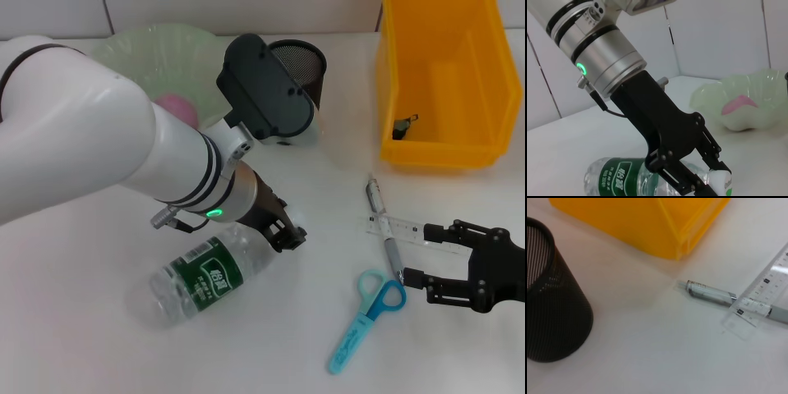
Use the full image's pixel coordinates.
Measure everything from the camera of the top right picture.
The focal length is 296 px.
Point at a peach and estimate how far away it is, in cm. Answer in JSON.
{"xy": [740, 103], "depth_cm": 47.8}
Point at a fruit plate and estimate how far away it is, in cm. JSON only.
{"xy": [742, 122], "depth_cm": 47.0}
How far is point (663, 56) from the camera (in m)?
0.968
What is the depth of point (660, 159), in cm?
25.3
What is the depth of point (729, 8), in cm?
70.5
